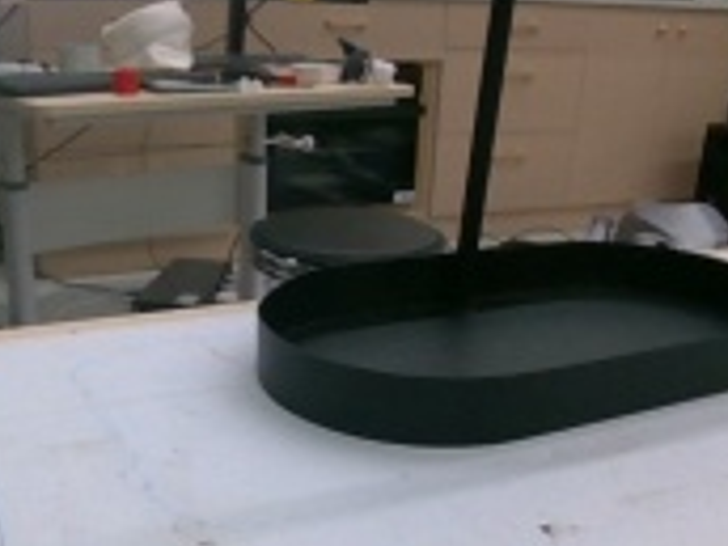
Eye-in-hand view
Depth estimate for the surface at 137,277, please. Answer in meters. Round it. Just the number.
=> 2.7
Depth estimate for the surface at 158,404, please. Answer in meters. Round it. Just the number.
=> 0.4
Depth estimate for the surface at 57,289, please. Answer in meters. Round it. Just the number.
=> 2.6
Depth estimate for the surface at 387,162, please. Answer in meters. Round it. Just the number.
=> 2.9
